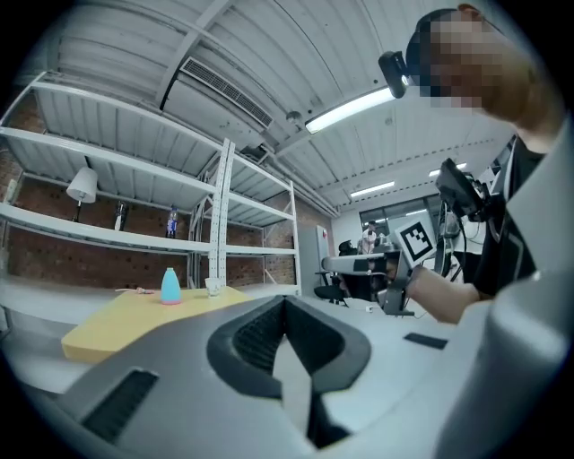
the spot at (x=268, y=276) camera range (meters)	1.87
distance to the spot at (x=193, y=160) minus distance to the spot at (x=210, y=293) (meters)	0.53
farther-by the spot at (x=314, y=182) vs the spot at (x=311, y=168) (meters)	0.58
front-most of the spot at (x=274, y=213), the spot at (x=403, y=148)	spot at (x=274, y=213)
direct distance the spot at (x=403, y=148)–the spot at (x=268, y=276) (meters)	3.56
